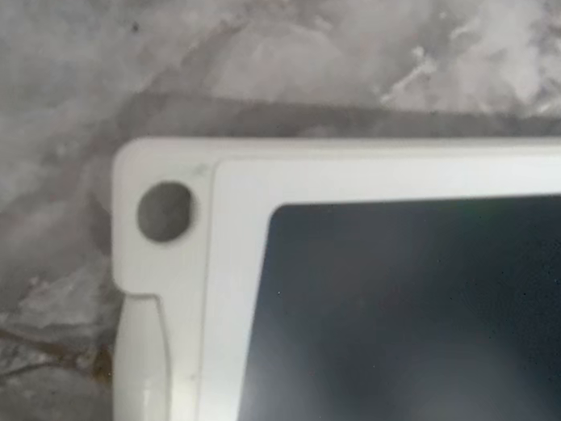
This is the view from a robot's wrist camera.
**Question:** I wonder if point (x=0, y=110) is further away from the camera than point (x=223, y=320).
**Answer:** no

**Question:** I wonder if point (x=500, y=257) is further away from the camera than point (x=303, y=117).
**Answer:** yes

**Question:** Find the real distance, not the image one, between point (x=0, y=110) and point (x=341, y=123).
**Answer:** approximately 4.3 centimetres

**Question:** distance camera point (x=341, y=123)
**Answer:** approximately 7.7 centimetres

**Question:** If I'm looking through this camera, how far away is point (x=430, y=292)?
**Answer:** approximately 9.2 centimetres

**Question:** What's the depth of point (x=349, y=19) in this frame?
**Answer:** approximately 7.4 centimetres

**Question:** Quick check: how far is point (x=349, y=19) from point (x=500, y=257)?
**Answer:** approximately 4.4 centimetres

